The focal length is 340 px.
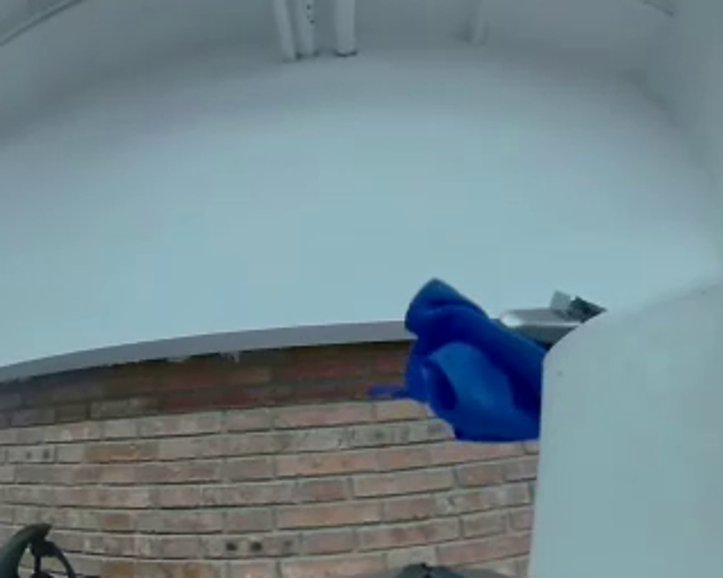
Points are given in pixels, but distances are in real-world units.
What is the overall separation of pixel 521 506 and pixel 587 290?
595mm

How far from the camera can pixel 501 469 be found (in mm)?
685

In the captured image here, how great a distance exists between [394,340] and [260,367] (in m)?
0.352

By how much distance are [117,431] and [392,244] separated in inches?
34.38

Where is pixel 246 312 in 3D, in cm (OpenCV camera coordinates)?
(-26.4, 4.8, 80.1)

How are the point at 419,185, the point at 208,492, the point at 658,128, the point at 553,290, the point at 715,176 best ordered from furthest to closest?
1. the point at 658,128
2. the point at 715,176
3. the point at 419,185
4. the point at 553,290
5. the point at 208,492

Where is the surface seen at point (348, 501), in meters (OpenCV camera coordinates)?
(-0.043, 0.467, 0.671)

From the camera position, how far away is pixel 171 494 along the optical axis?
70.1cm

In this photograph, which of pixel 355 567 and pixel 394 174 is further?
pixel 394 174

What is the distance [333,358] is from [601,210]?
958 mm

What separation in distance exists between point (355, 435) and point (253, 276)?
0.456 m

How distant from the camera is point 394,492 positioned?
2.218 feet

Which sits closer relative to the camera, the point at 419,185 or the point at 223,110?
the point at 419,185

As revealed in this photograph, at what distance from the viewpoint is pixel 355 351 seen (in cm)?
87.8

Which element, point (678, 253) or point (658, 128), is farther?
point (658, 128)

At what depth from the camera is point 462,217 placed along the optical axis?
0.944 m

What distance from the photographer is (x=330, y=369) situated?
0.854m

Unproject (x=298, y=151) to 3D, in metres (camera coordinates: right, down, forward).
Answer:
(-0.200, -0.436, 1.125)

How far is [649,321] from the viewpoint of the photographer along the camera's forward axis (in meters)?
0.093

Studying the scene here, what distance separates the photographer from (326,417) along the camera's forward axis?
78.6 centimetres

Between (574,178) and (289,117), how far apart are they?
3.242 feet

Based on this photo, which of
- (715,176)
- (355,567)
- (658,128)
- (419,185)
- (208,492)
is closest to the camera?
(355,567)

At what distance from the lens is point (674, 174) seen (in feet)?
3.758
